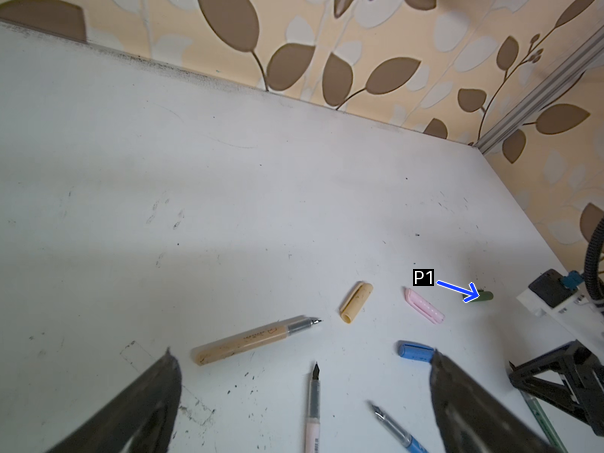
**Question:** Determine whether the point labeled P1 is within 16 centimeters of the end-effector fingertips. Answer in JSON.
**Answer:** {"estimate": false}

